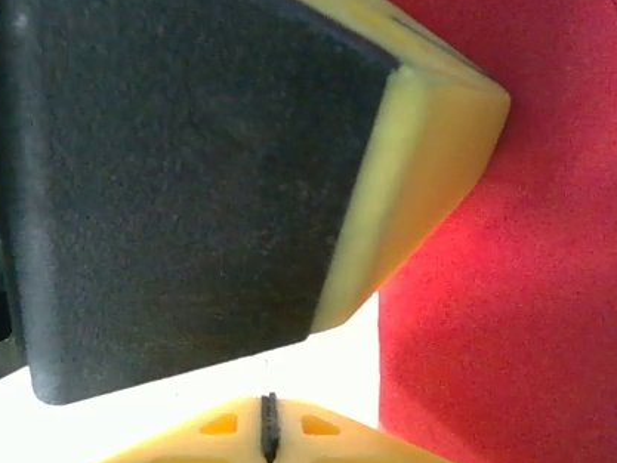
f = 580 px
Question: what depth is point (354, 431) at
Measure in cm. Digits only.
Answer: 7.9

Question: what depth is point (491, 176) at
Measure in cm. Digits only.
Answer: 9.2

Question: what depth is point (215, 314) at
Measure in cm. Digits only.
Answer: 6.4

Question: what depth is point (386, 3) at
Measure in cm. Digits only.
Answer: 8.7

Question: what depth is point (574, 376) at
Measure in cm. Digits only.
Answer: 9.0

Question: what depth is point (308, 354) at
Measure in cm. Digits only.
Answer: 11.9

